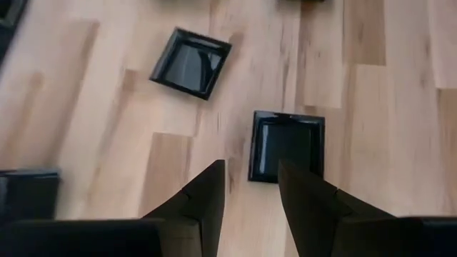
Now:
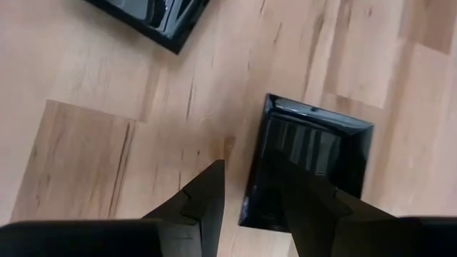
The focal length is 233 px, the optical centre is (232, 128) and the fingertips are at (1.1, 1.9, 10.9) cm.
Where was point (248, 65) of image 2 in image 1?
[246, 98]
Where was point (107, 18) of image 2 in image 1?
[174, 90]
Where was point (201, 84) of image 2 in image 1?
[222, 113]
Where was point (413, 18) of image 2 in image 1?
[351, 50]
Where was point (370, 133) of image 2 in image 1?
[324, 124]
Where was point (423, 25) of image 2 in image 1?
[360, 52]
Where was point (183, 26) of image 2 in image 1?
[210, 86]
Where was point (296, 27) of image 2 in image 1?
[272, 73]
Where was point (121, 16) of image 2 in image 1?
[180, 88]
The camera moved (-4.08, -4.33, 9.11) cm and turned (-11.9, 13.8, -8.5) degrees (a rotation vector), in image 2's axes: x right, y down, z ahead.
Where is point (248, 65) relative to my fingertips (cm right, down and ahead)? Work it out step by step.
In image 1: (246, 98)
Lens distortion: small
With the camera's turn undone = (246, 98) rotated by (11.9, -13.8, 8.5) degrees = (197, 44)
Disparity in x = 197 - 248 = -51 px
Pixels from centre = 197 - 232 = -35 px
Depth = (focal length * move right - pixels from centre * move ahead) / disparity = (233 * (-4.08) - (-35) * 9.11) / (-51) = (-950.64 - (-318.85)) / (-51) = -631.79 / (-51) = 12.4 cm
Right of the camera = (x - centre x) * depth / focal length = (248 - 232) * 12.4 / 233 = 0.9 cm
Down from the camera = (y - centre y) * depth / focal length = (65 - 128) * 12.4 / 233 = -3.4 cm
Offset = (right, down, depth) - fingertips = (0.9, -3.4, 12.4) - (1.1, 1.9, 10.9) = (-0.2, -5.3, 1.5) cm
Would the fingertips close on that exact spot? no
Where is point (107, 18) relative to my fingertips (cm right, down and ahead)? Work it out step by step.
In image 1: (174, 90)
Lens distortion: small
With the camera's turn undone = (174, 90) rotated by (11.9, -13.8, 8.5) degrees = (115, 17)
Disparity in x = 115 - 107 = 8 px, too small to triangulate
Depth: about 11.1 cm
Right of the camera: about -6.1 cm
Down from the camera: about -5.3 cm
Offset = (right, down, depth) - fingertips = (-6.1, -5.3, 11.1) - (1.1, 1.9, 10.9) = (-7.2, -7.2, 0.2) cm
Would the fingertips close on that exact spot? no
